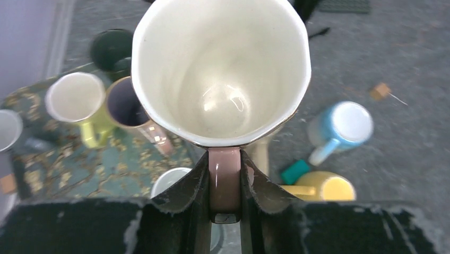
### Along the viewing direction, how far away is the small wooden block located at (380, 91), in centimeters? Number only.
48.0

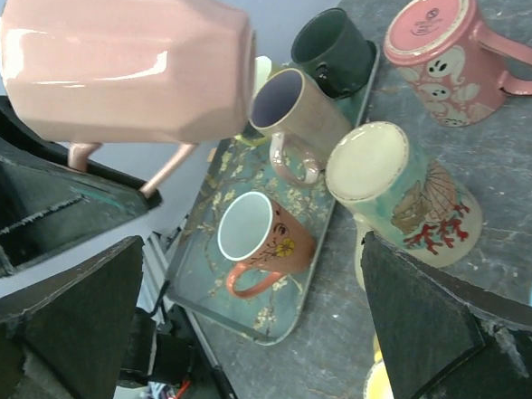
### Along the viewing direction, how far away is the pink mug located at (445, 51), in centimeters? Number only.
33.9

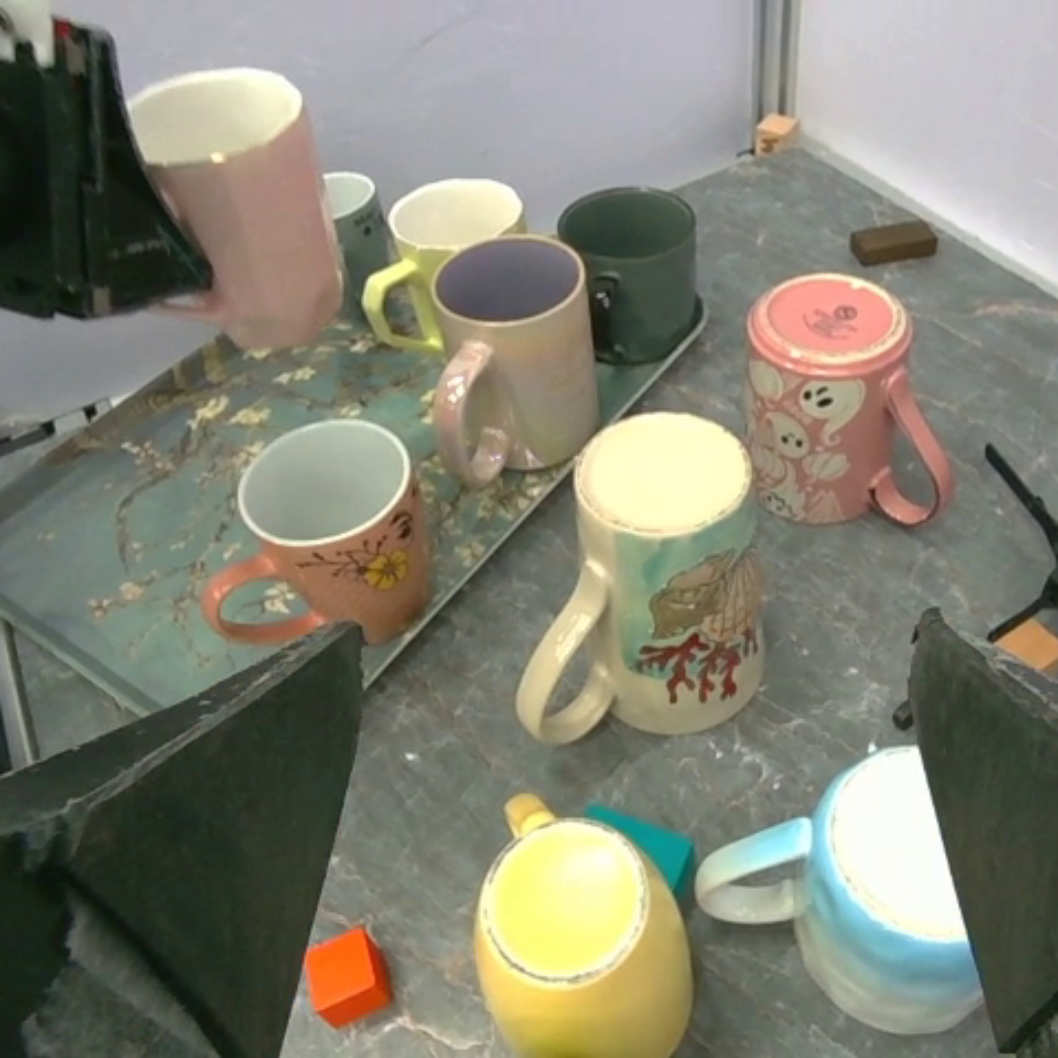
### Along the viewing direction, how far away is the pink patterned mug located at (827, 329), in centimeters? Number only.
49.4

